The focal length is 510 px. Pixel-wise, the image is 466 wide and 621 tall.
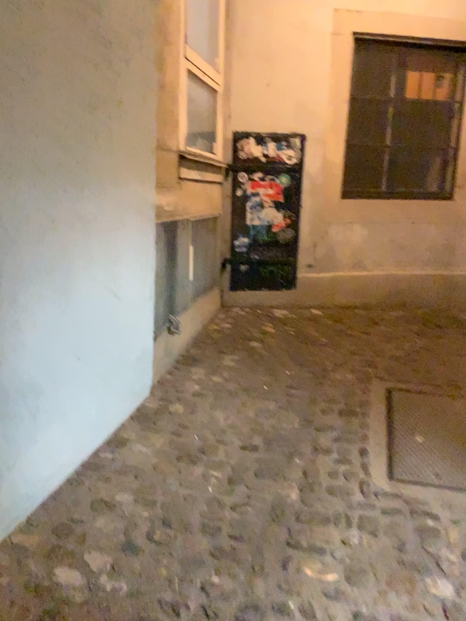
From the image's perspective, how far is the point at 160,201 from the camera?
262 centimetres

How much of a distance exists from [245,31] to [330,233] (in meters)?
1.67

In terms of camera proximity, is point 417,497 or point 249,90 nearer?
point 417,497

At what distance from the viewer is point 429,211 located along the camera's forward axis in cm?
442

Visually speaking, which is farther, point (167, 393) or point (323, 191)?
point (323, 191)

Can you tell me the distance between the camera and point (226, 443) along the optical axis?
2.36 metres

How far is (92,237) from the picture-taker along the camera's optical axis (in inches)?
79.4

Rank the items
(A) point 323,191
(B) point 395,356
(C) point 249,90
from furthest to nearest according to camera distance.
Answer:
1. (A) point 323,191
2. (C) point 249,90
3. (B) point 395,356

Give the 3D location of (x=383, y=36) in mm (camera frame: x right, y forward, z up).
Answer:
(1175, 3986, 2075)

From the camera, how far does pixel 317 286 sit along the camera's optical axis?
14.3 ft

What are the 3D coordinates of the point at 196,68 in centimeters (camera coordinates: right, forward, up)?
(-21, 310, 143)

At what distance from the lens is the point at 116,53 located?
2031mm

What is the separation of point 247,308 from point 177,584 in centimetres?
279

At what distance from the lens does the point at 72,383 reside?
6.49 ft

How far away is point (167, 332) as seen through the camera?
2906mm

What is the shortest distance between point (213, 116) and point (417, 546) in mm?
3160

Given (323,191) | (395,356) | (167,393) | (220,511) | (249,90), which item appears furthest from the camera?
(323,191)

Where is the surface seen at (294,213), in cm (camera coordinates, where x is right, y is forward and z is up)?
(51, 421, 74)

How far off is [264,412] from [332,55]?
285 cm

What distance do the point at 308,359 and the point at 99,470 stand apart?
1704 mm

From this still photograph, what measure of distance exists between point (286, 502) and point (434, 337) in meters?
2.39

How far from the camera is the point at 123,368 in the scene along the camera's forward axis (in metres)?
2.38

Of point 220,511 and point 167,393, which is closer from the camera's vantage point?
point 220,511
